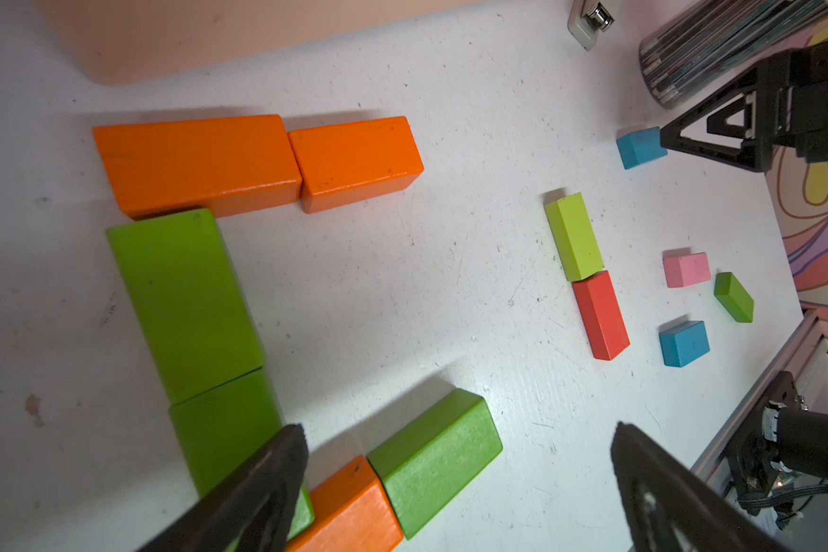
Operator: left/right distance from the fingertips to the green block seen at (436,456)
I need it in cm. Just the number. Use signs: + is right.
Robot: -0.9
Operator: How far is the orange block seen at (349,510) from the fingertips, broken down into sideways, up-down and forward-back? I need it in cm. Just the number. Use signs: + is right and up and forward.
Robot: -4.2, -5.1, 0.9
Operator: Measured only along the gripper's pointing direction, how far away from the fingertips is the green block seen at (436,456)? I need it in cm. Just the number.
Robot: 3.1
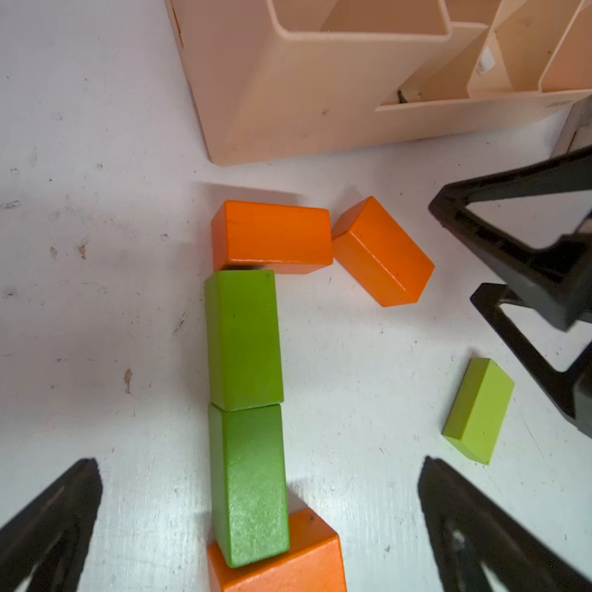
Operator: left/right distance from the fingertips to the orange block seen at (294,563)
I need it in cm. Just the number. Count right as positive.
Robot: 1.7
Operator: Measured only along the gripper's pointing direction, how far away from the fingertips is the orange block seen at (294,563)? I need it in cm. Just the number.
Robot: 1.9
